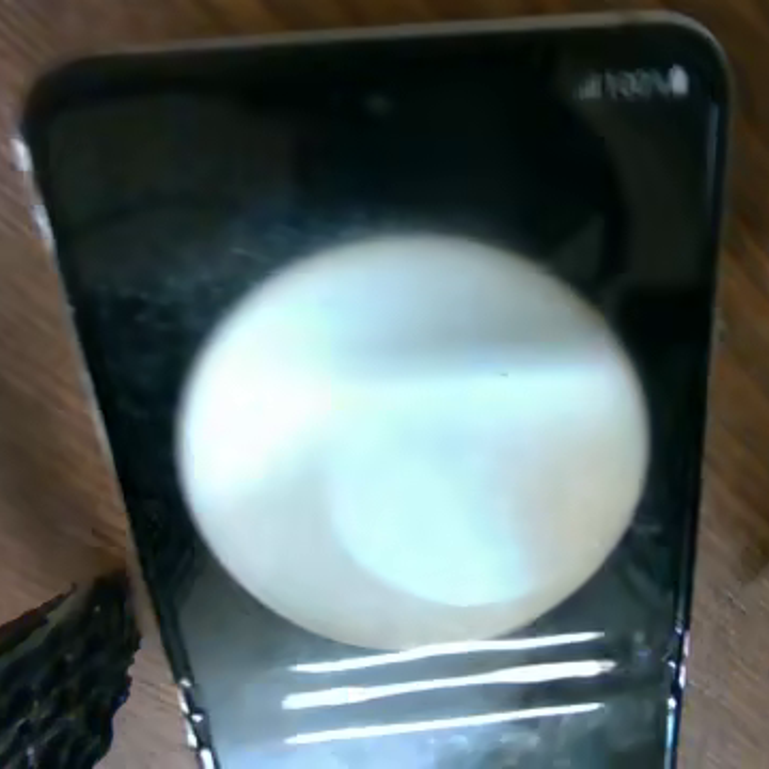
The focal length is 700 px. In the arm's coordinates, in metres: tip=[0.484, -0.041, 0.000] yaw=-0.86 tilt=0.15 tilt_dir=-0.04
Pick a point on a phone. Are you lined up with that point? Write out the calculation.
Phone: pixel (518, 135)
Spot straight below the gripper: (462, 631)
Offset right in the picture ≈ 0.005 m
Offset up in the picture ≈ 0.064 m
Picture right, in the arm's axes = (cos(yaw), sin(yaw)) = (cos(-0.86), sin(-0.86)) = (0.652, -0.758)
Picture up, in the arm's axes = (-sin(yaw), cos(yaw)) = (0.758, 0.652)
Move = offset right × picture right + offset up × picture up = 0.005 × (0.652, -0.758) + 0.064 × (0.758, 0.652) = (0.052, 0.038) m
New position = tip + move = (0.484, -0.041) + (0.052, 0.038) = (0.536, -0.003) m
Length of the move = √(0.052² + 0.038²) = 0.064 m
Lined up (within 0.02 m)? 0.064 ≥ 0.02, so no
